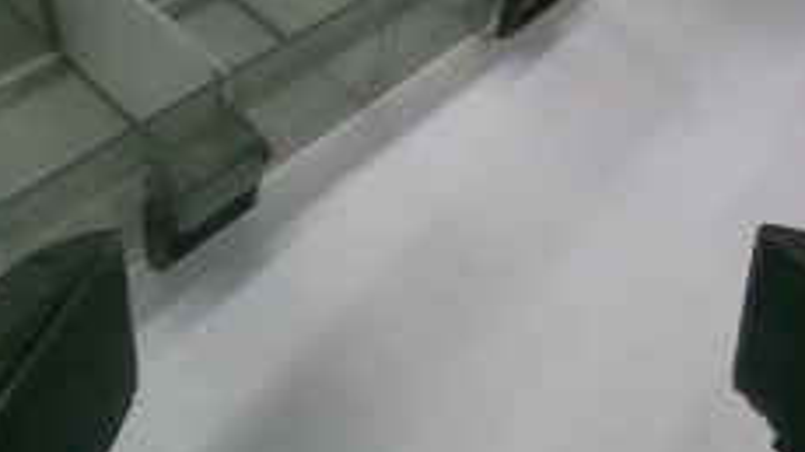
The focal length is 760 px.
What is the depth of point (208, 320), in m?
0.157
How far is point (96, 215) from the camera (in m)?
0.130
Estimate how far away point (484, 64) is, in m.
0.216
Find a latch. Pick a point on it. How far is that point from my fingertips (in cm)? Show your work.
Where the fingertips would meet: pixel (426, 271), depth ~ 11.4 cm
Latch: pixel (204, 176), depth ~ 14.1 cm
Ahead = object depth - fingertip depth = 14.1 - 11.4 = 2.7 cm
Right of the fingertips ~ -3.9 cm
Down from the fingertips ~ -1.6 cm
Straight-line distance = sqrt(ahead**2 + right**2 + down**2) = sqrt(2.7**2 + (-3.9)**2 + (-1.6)**2) = 5.0 cm
